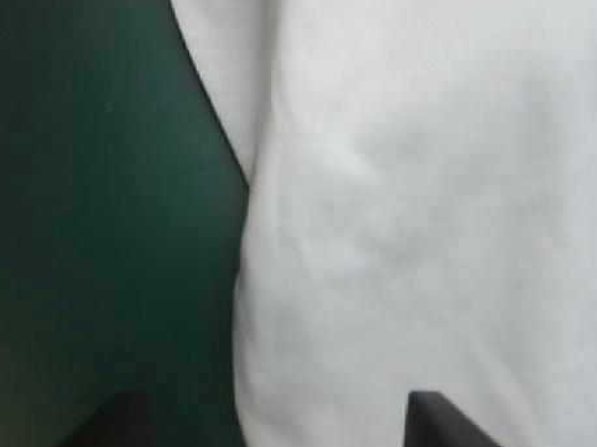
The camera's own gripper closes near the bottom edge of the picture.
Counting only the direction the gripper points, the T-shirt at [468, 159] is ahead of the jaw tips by 9.2 cm.
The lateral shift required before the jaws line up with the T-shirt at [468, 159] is 5.7 cm to the right.
